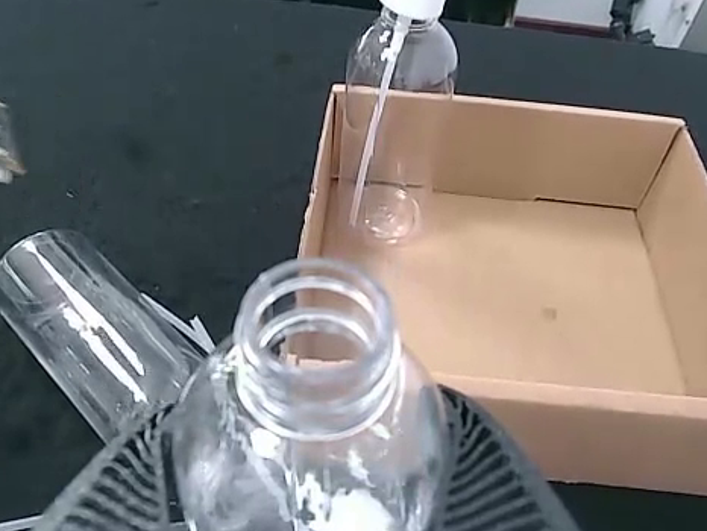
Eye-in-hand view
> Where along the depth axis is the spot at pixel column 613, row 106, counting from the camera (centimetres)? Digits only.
35.8
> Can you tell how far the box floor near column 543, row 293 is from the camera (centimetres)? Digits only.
28.1
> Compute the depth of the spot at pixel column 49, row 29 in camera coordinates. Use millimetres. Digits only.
368
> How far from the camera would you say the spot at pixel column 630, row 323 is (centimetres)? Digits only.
27.5
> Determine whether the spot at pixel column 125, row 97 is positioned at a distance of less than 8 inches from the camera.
No.
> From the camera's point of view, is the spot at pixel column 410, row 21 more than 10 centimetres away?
Yes.
